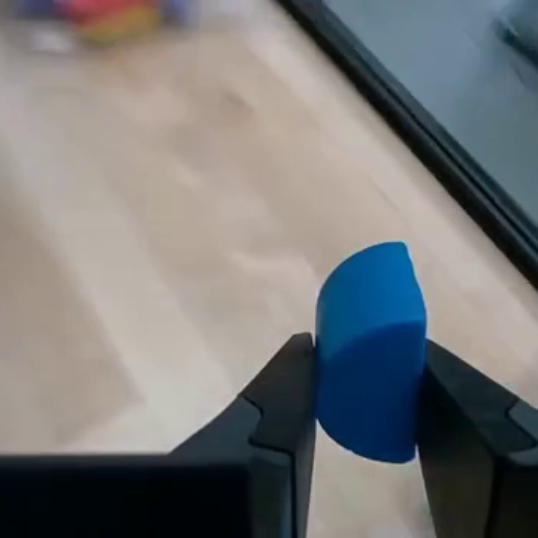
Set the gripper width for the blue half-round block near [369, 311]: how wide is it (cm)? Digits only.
2.0
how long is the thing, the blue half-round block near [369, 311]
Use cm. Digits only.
4.4
